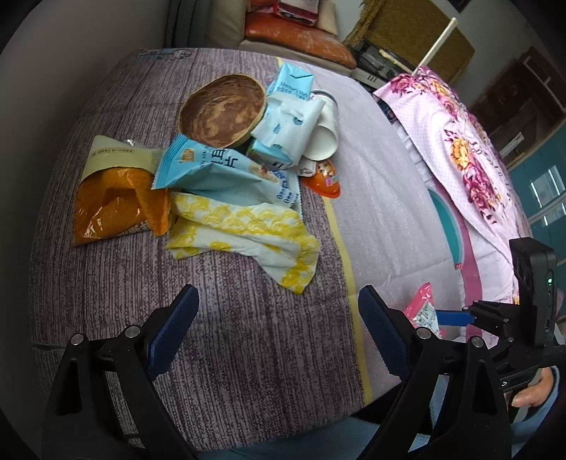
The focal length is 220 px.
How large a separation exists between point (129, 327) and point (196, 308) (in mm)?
43

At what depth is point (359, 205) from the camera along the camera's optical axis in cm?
25.4

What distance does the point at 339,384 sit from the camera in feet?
0.526

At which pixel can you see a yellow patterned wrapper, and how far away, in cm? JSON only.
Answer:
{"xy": [243, 234], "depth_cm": 16.6}

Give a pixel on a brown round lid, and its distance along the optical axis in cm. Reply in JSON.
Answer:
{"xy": [223, 109], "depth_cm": 22.4}

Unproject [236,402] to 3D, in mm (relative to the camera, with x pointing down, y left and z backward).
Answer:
(137, 32, -132)

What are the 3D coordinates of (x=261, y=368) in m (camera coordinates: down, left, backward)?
(0.111, 0.013, -0.150)

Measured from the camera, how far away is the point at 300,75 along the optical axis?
0.624 ft

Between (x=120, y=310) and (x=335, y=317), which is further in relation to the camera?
(x=335, y=317)

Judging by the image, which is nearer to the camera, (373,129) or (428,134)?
(373,129)

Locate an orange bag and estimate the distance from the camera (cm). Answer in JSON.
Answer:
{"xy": [117, 205], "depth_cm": 13.7}

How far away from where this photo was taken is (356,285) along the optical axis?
20.6cm

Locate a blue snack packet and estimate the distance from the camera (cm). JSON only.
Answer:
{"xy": [208, 170], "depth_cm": 15.3}

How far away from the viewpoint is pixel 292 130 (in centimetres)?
16.6

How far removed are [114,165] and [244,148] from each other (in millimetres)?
118

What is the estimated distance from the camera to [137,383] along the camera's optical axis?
0.143 feet

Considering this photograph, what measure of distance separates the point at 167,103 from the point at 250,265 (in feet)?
0.771

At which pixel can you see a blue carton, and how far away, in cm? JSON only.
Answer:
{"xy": [293, 84], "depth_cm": 18.6}

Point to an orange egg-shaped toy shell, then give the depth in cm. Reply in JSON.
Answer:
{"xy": [323, 178], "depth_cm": 23.1}

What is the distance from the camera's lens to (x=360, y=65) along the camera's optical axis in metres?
1.191

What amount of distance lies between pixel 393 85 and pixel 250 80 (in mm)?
807

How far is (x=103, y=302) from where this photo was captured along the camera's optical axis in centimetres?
12.8

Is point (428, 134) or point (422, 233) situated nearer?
point (422, 233)
